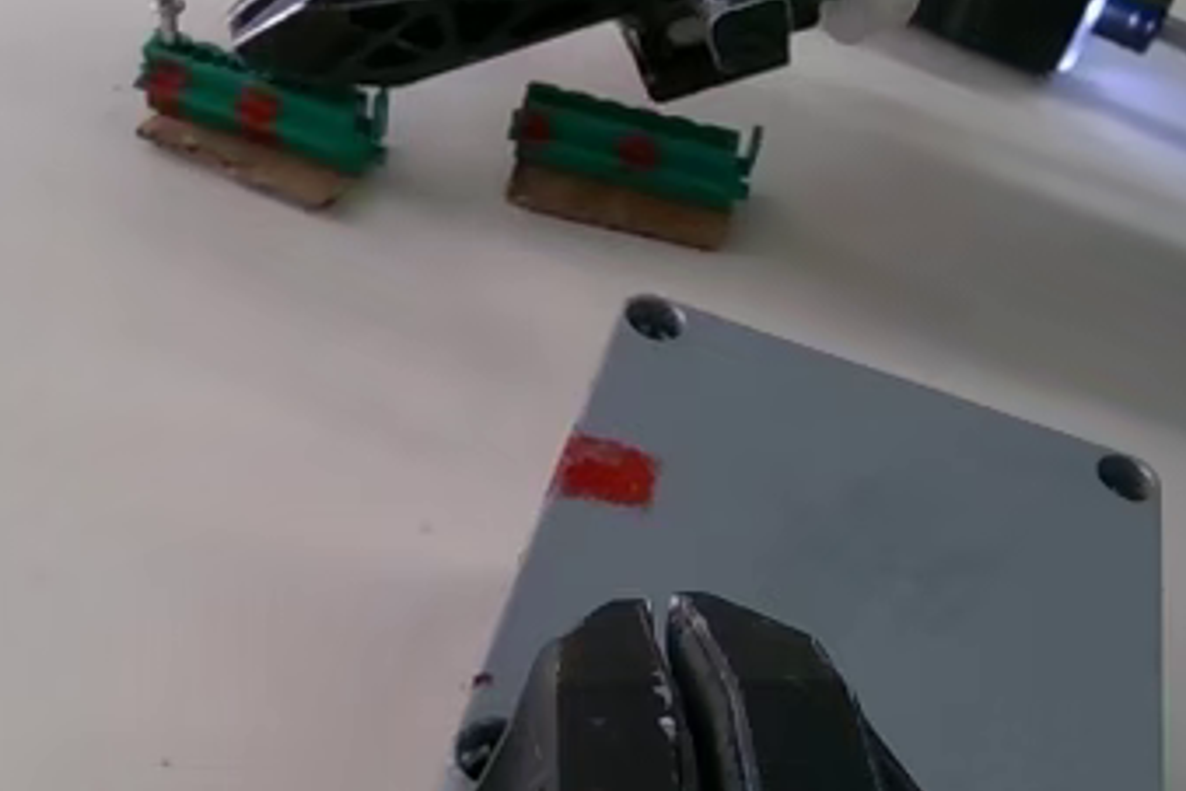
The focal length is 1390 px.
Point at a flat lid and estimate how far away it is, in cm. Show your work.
Pixel: (879, 572)
Opposite edges: (539, 505), (1162, 774)
Size in the image = √((1162 - 539)² + (774 - 505)²) = 679 px
Real size ≈ 7.1 cm
Depth = focal length · real size / size in the image = 1390 · 7.1 / 679 = 14.5 cm
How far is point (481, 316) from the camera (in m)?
0.252
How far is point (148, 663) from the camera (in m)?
0.195
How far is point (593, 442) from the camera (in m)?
0.160
